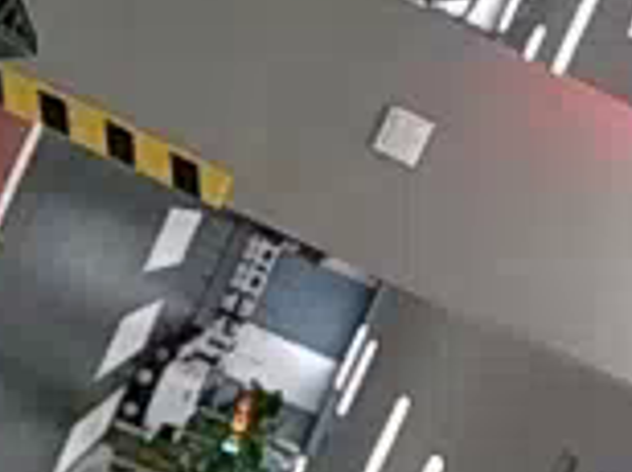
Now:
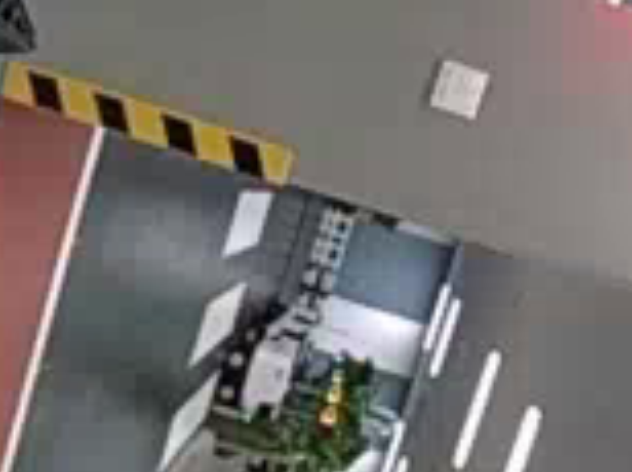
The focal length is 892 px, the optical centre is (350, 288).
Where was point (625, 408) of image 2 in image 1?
[526, 467]
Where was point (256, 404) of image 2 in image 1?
[159, 424]
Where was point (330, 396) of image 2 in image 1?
[235, 423]
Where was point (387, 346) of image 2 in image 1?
[298, 380]
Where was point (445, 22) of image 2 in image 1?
[394, 70]
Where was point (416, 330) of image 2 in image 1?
[329, 367]
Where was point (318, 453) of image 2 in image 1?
out of view
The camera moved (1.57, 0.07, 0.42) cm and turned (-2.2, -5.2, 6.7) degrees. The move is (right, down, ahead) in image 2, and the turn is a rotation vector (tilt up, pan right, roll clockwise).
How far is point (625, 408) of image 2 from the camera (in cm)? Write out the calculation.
Match in image 1: (526, 467)
Lens distortion: small
Corrected for the turn = (526, 467) rotated by (2.2, 5.2, -6.7) degrees = (628, 409)
Shift in x = 628 - 625 = 3 px, too small to triangulate
Depth by eye: about 490.2 cm
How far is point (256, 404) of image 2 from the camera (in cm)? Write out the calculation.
Match in image 1: (159, 424)
Lens distortion: small
Corrected for the turn = (159, 424) rotated by (2.2, 5.2, -6.7) degrees = (258, 404)
Shift in x = 258 - 256 = 2 px, too small to triangulate
Depth by eye: about 926.2 cm
